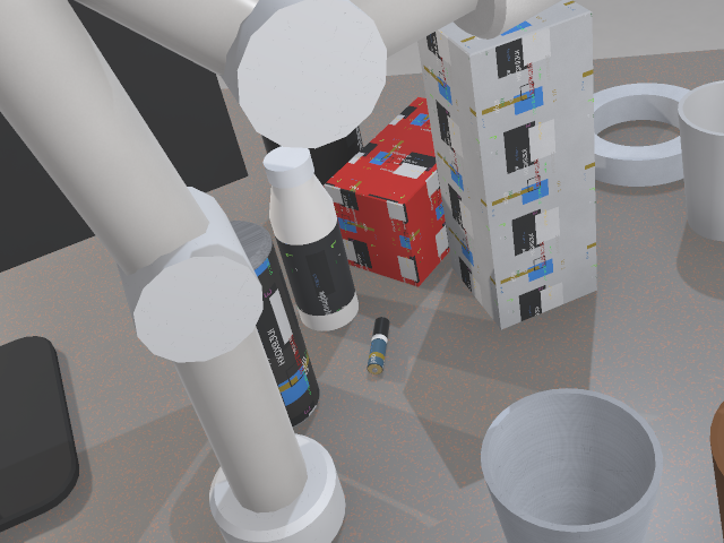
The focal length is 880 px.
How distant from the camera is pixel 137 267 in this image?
14.05 inches

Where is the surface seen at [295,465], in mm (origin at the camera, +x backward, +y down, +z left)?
(-463, 102, 35)

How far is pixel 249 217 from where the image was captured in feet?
2.430

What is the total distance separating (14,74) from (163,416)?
1.093 feet

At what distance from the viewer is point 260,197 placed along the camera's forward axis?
0.761 meters

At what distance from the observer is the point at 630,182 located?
67.6cm

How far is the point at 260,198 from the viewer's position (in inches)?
29.90

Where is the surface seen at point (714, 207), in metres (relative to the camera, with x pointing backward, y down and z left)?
(-0.595, -0.043, -0.236)

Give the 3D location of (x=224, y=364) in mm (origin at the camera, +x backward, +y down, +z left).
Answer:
(-397, 42, 62)

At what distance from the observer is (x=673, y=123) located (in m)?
0.727

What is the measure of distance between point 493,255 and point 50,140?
305mm

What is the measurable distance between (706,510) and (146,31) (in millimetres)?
365

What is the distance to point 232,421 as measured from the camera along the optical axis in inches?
16.52

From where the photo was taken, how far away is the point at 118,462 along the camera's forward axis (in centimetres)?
56.0

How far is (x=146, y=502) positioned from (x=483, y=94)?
0.311 meters

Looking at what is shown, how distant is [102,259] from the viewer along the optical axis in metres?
0.734

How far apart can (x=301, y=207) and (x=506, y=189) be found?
0.128 m
